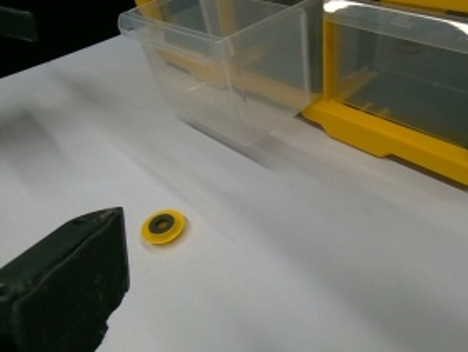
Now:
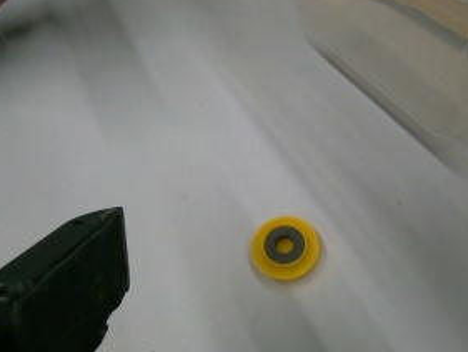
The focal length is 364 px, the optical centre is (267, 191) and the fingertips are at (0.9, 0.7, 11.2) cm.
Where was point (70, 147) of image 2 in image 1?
[4, 207]
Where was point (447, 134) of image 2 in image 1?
[249, 142]
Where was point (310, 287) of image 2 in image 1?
[181, 246]
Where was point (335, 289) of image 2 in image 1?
[197, 243]
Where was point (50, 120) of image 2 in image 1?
out of view
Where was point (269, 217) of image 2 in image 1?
[152, 212]
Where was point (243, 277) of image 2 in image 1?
[135, 247]
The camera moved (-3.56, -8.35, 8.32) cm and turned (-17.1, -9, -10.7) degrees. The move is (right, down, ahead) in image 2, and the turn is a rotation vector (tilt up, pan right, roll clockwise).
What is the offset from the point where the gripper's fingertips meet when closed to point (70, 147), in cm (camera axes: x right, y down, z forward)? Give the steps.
Match in image 1: (4, 207)
Lens distortion: small
Corrected for the turn = (4, 207) rotated by (17.1, 9, 10.7) degrees = (84, 58)
Parallax in y = 58 − 147 = -89 px
Pixels from centre = 58 − 191 = -133 px
Depth = (focal length × move down − pixels from centre × move ahead) / parallax = (364 × (-8.35) − (-133) × 8.32) / (-89) = (-3039.4 − (-1106.56)) / (-89) = -1932.84 / (-89) = 21.7 cm
Right of the camera = (x − centre x) × depth / focal length = (70 − 267) × 21.7 / 364 = -11.7 cm
Down from the camera = (y − centre y) × depth / focal length = (147 − 191) × 21.7 / 364 = -2.6 cm
From the fingertips = (right, down, depth) − fingertips = (-11.7, -2.6, 21.7) − (0.9, 0.7, 11.2) = (-12.6, -3.3, 10.5) cm
Between the fingers? no
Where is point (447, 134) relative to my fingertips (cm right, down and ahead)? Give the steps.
Match in image 1: (249, 142)
Lens distortion: small
Corrected for the turn = (249, 142) rotated by (17.1, 9, 10.7) degrees = (329, 26)
Parallax in x = 329 − 447 = -118 px
Pixels from centre = 329 − 267 = 62 px
Depth = (focal length × move right − pixels from centre × move ahead) / parallax = (364 × (-3.56) − 62 × 8.32) / (-118) = (-1295.84 − 515.84) / (-118) = -1811.68 / (-118) = 15.4 cm
Right of the camera = (x − centre x) × depth / focal length = (447 − 267) × 15.4 / 364 = 7.6 cm
Down from the camera = (y − centre y) × depth / focal length = (134 − 191) × 15.4 / 364 = -2.4 cm
From the fingertips = (right, down, depth) − fingertips = (7.6, -2.4, 15.4) − (0.9, 0.7, 11.2) = (6.7, -3.1, 4.2) cm
Between the fingers? no
